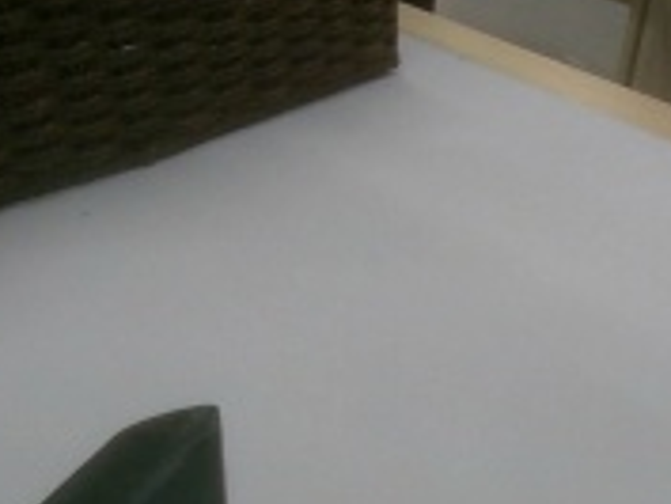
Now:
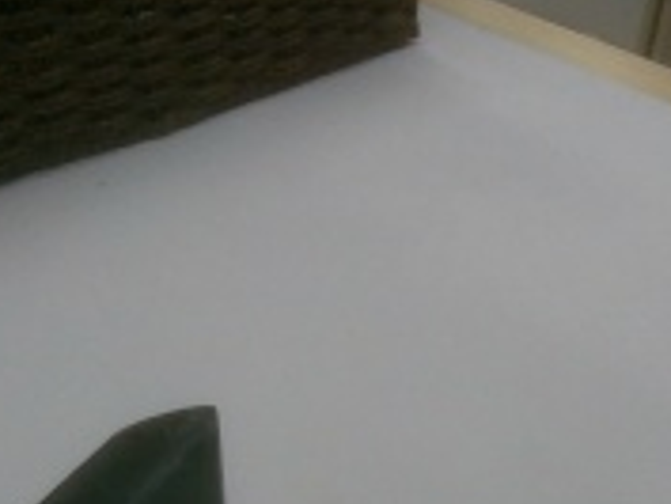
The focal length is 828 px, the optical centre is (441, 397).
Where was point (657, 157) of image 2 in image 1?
[632, 183]
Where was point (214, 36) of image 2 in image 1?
[197, 67]
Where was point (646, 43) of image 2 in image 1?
[626, 70]
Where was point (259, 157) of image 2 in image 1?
[242, 185]
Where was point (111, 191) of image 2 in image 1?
[95, 220]
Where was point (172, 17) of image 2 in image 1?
[155, 49]
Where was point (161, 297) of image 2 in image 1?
[143, 325]
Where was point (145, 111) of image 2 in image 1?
[129, 141]
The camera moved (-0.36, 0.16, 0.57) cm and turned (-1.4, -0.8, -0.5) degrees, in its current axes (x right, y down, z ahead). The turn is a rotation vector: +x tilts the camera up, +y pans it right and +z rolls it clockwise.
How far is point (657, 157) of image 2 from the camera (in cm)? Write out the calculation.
Match in image 1: (632, 183)
Lens distortion: small
With the camera's turn undone = (632, 183) rotated by (1.4, 0.8, 0.5) degrees = (648, 162)
Parallax in x = 648 - 657 = -9 px, too small to triangulate
Estimated depth ≈ 41.1 cm
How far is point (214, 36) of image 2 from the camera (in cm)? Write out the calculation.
Match in image 1: (197, 67)
Lens distortion: small
With the camera's turn undone = (197, 67) rotated by (1.4, 0.8, 0.5) degrees = (210, 43)
Parallax in y = 43 - 36 = 7 px, too small to triangulate
Estimated depth ≈ 39.2 cm
